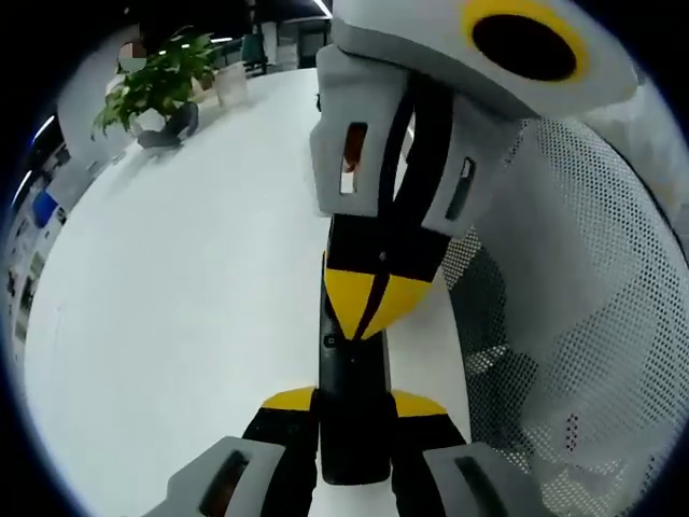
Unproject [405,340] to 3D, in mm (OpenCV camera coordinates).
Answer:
(34, 46, 152)

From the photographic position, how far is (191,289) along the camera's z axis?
6.55 inches

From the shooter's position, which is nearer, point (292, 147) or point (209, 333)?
point (209, 333)

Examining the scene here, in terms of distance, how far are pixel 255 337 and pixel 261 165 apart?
0.743 ft

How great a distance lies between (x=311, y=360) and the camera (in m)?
0.145

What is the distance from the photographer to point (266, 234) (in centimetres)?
19.9

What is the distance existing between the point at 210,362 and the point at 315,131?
0.543 ft

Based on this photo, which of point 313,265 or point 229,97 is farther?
point 229,97

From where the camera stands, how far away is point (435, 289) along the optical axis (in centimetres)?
17.2

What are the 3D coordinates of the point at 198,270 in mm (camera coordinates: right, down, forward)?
(-147, -3, 176)

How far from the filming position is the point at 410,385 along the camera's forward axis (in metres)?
0.136

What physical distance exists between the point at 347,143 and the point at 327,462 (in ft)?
0.492

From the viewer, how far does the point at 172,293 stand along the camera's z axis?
163mm

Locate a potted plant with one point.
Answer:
(162, 81)

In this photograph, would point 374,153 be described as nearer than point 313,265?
Yes

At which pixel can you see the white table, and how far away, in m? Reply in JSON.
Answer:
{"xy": [183, 280], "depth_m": 0.170}

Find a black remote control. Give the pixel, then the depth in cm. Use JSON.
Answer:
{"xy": [350, 377], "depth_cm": 11.3}

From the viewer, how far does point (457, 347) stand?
14.9 cm

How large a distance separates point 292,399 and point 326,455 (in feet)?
0.125

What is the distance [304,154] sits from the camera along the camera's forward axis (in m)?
0.270
